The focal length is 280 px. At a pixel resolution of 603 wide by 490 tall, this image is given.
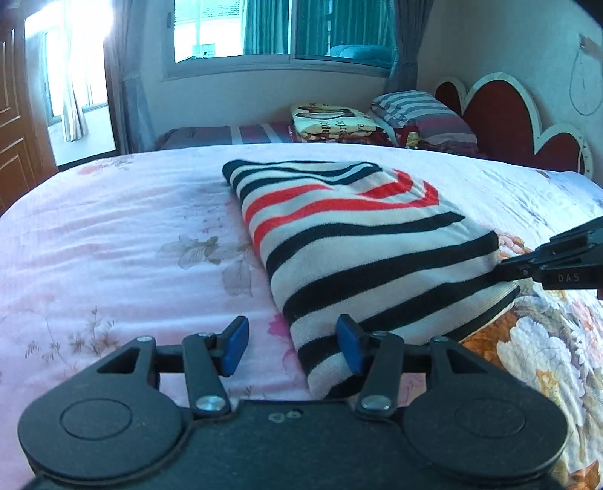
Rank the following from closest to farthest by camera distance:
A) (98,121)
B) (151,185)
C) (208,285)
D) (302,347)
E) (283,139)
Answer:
(302,347), (208,285), (151,185), (283,139), (98,121)

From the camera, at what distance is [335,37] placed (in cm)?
155.0

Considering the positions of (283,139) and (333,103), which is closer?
(283,139)

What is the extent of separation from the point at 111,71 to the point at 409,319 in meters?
1.89

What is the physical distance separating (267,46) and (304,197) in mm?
1926

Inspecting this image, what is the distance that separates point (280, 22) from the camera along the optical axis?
1.40m

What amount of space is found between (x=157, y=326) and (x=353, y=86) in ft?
6.37

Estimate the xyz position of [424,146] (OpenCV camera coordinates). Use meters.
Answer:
(0.693, -0.590, 1.289)

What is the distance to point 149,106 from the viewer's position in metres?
1.41

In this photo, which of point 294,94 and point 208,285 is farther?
point 294,94

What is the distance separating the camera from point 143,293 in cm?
20.8

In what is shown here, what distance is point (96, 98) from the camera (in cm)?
224.6

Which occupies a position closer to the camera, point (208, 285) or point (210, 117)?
point (208, 285)

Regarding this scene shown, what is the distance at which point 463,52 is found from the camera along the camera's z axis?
4.289 ft

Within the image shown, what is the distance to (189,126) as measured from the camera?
1.56 m

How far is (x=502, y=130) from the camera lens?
118.4 centimetres

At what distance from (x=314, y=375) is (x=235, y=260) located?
0.456 feet

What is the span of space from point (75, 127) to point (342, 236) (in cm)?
371.0

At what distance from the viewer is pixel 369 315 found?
0.15 metres

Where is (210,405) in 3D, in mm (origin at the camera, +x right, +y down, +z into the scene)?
(-21, 37, 61)

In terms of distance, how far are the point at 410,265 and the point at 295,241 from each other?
0.08 m

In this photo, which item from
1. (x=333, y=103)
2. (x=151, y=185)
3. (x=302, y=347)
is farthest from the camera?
(x=333, y=103)

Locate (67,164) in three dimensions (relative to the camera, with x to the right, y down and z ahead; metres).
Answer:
(-2.735, -1.117, 2.378)
